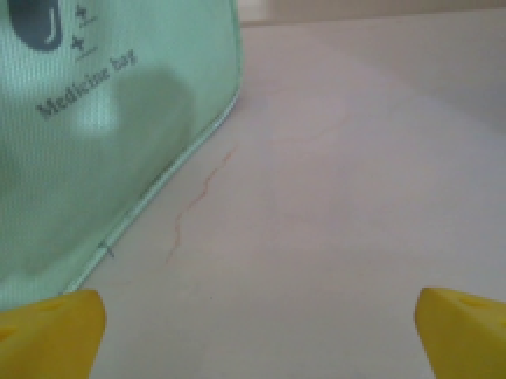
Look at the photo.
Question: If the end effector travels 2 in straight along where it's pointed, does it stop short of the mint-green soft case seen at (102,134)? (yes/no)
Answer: yes

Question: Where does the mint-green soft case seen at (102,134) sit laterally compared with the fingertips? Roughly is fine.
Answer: left 3 in

